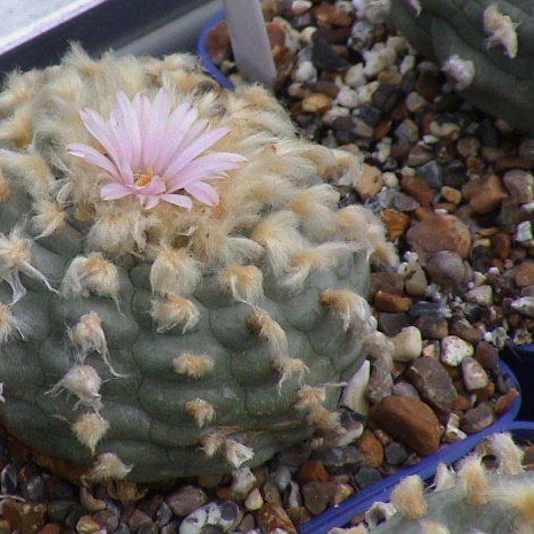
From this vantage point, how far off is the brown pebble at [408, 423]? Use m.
Somewhere near 0.244 m.
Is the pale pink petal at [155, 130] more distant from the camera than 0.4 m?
no
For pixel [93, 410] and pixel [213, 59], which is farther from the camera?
It would be pixel [213, 59].
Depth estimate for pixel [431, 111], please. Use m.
It's 0.290 m away.
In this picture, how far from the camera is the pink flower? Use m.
About 0.219 m from the camera.
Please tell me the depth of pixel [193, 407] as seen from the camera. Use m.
The depth is 0.215 m.
